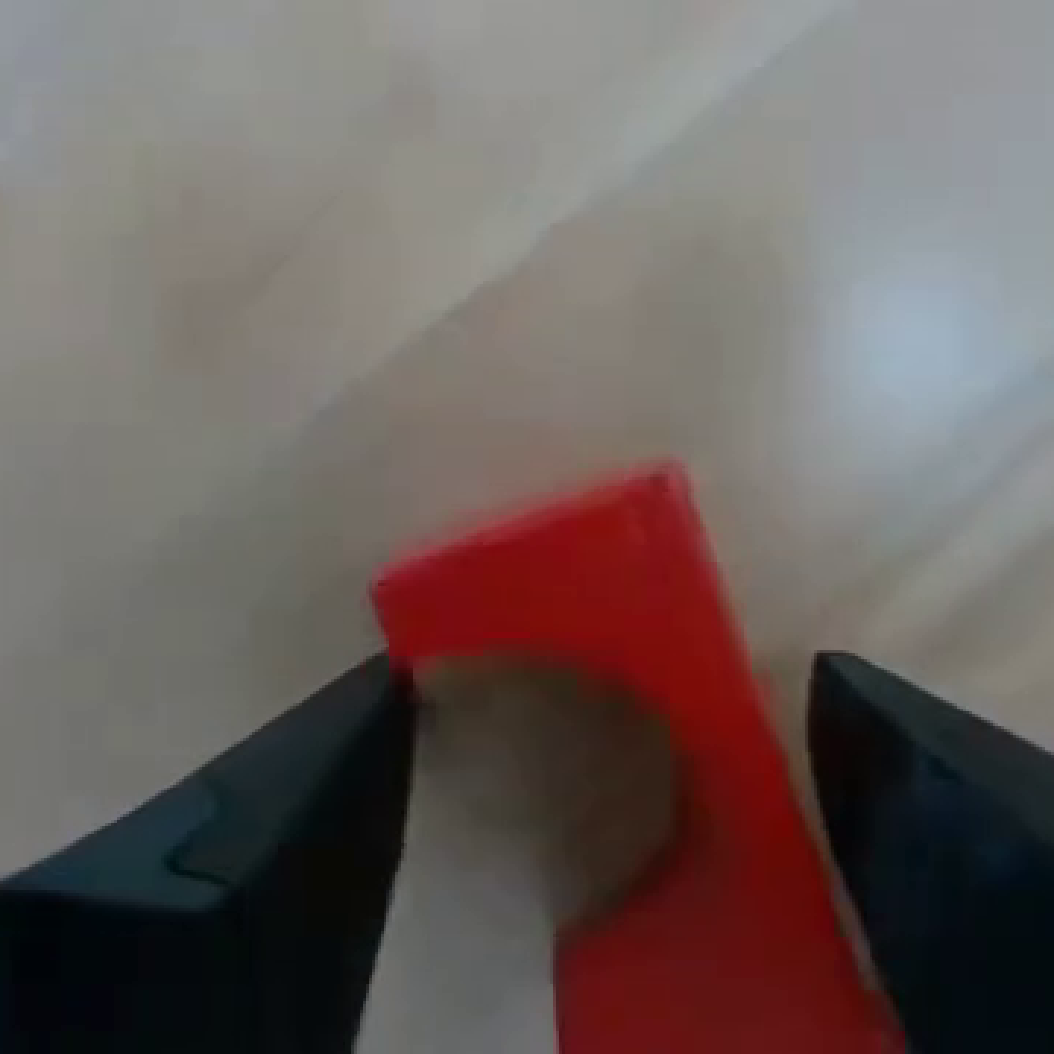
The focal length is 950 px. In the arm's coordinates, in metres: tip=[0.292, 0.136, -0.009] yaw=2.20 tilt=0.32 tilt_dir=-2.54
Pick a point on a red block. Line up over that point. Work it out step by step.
Red block: pixel (709, 970)
Going straight down, the gripper lands at: (622, 697)
Gap right in the image: about 0.010 m
Gap up in the image: about -0.031 m
Image right, in the arm's axes = (cos(yaw), sin(yaw)) = (cos(2.20), sin(2.20)) = (-0.589, 0.808)
Image up, in the arm's axes = (-sin(yaw), cos(yaw)) = (-0.808, -0.589)
Move = gap right * image right + gap up * image up = 0.010 * (-0.589, 0.808) + (-0.031) * (-0.808, -0.589) = (0.019, 0.026) m
New position = tip + move = (0.292, 0.136) + (0.019, 0.026) = (0.311, 0.162) m
Length of the move = sqrt(0.019^2 + 0.026^2) = 0.032 m
Lined up before moving (within 0.02 m)? 0.032 >= 0.02, so no
